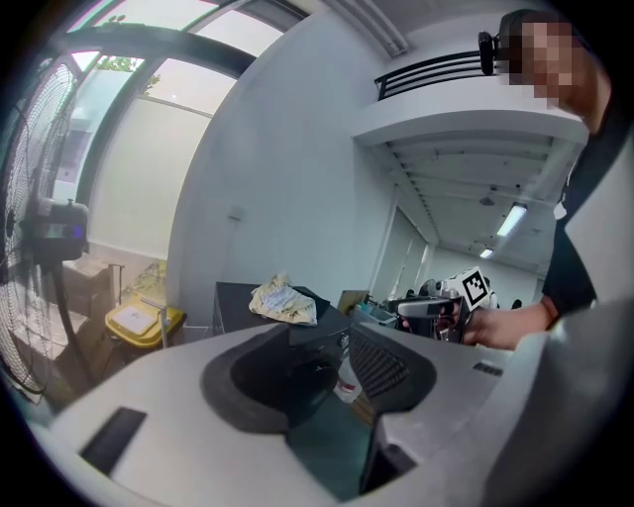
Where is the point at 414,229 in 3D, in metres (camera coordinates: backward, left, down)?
(-3.497, -2.562, -0.618)

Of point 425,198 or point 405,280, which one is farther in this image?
point 405,280

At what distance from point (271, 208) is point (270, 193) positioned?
0.359 feet

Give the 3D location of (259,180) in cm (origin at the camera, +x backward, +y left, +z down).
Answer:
(-94.6, 40.9, -50.6)

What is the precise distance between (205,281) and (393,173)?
8.222 ft

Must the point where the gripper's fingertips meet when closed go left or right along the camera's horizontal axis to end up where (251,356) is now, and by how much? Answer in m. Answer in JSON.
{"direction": "left", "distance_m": 0.041}

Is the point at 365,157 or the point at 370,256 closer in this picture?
the point at 365,157

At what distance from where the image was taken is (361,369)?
2.94 inches

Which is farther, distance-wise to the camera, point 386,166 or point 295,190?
point 386,166

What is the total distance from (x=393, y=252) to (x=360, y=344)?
322.7cm

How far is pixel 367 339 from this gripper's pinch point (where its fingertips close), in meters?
0.04

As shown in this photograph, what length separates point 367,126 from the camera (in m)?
1.22

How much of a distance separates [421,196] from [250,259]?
10.697ft

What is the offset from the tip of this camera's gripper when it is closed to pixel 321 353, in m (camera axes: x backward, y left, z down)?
(-0.434, -0.009, 0.360)

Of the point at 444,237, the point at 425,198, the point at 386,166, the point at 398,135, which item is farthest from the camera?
the point at 444,237

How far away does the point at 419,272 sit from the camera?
4776 millimetres

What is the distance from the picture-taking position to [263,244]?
107.6cm

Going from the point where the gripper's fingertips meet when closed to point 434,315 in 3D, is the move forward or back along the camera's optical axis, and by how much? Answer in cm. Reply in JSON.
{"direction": "forward", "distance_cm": 9.9}

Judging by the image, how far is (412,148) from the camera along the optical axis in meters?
1.45

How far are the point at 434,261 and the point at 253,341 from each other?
6250mm

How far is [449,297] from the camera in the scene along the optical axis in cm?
21.3

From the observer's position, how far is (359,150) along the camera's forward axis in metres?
1.45

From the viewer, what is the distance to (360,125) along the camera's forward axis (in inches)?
50.79

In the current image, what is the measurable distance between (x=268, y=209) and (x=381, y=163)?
1.67 m

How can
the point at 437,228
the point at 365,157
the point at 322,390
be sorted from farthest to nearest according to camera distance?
1. the point at 437,228
2. the point at 365,157
3. the point at 322,390

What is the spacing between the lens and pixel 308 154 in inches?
43.89

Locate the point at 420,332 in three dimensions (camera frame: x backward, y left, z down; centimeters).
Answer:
(-23.9, -20.4, 15.8)
